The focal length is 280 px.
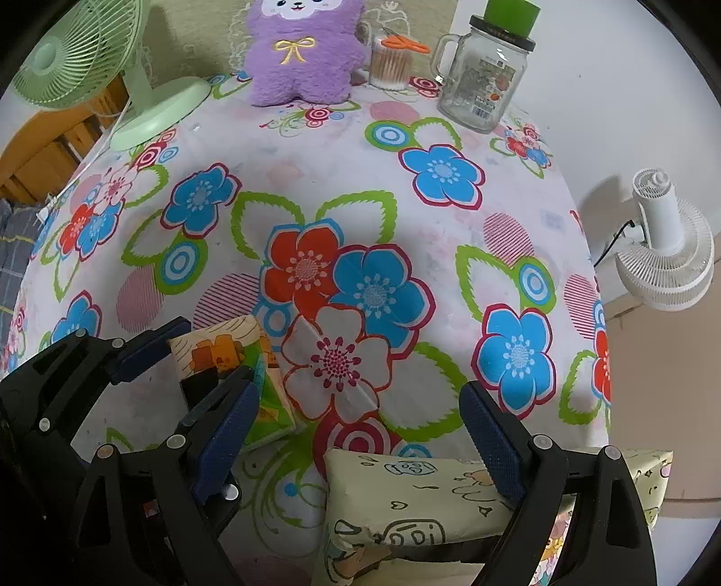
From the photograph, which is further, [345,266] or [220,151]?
[220,151]

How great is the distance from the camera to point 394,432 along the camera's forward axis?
0.507 ft

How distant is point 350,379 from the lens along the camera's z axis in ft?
0.533

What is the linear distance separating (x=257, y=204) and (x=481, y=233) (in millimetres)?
182

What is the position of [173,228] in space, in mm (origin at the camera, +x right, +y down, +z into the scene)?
(-155, -68, 188)

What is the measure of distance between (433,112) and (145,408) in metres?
0.404

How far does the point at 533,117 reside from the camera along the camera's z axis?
323 mm

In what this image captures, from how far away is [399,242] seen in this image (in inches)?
7.70

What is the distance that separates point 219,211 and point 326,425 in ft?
0.592

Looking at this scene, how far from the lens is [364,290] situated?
7.16 inches

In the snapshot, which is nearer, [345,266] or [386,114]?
[345,266]

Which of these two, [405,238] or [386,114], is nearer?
[405,238]

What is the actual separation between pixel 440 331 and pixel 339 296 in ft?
0.228

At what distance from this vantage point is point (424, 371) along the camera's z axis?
0.550 ft

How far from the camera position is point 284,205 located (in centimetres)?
20.0

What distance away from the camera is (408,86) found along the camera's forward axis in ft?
0.921

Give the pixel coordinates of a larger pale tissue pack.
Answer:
(405, 501)

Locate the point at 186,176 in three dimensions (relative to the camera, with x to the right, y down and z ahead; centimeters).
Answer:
(-16.5, -12.8, 20.7)
